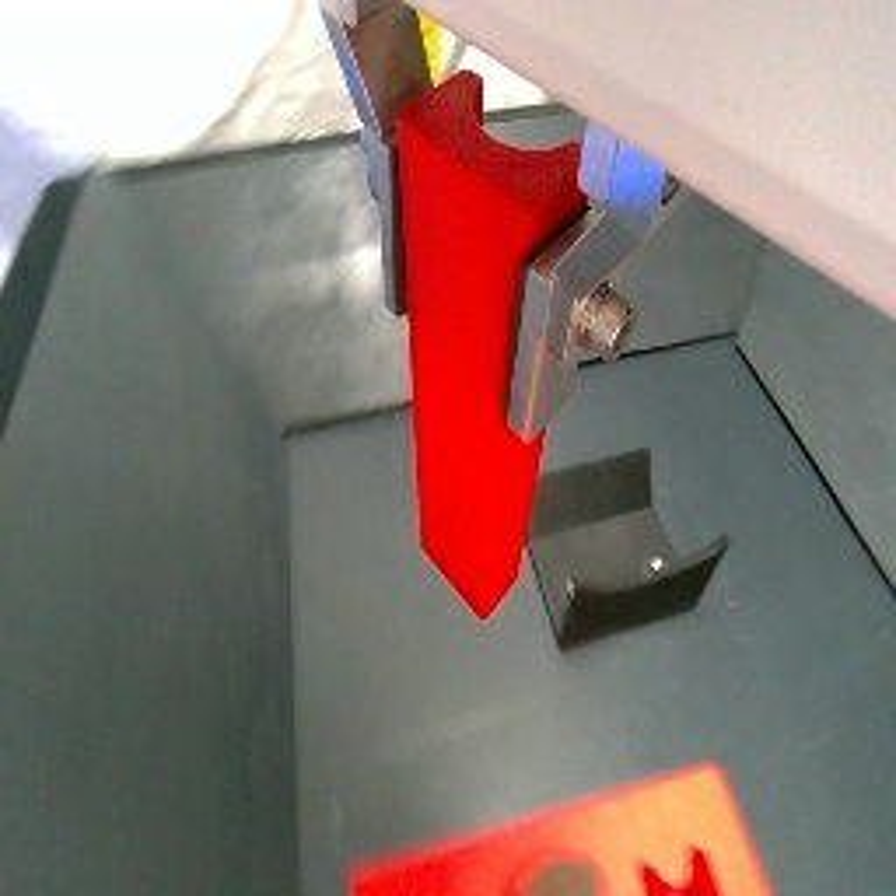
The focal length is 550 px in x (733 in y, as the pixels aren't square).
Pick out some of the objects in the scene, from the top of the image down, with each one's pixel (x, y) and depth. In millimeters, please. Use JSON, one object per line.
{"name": "black metal bracket", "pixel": [603, 561], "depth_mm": 464}
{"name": "red board with holes", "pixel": [673, 834], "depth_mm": 320}

